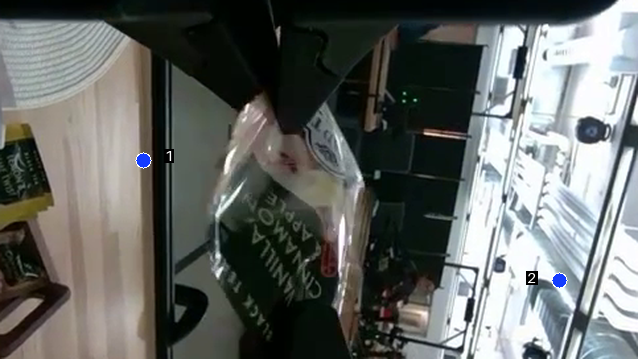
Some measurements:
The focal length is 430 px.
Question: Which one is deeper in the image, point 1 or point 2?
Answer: Point 2

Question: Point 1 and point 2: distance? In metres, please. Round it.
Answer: 4.4 m

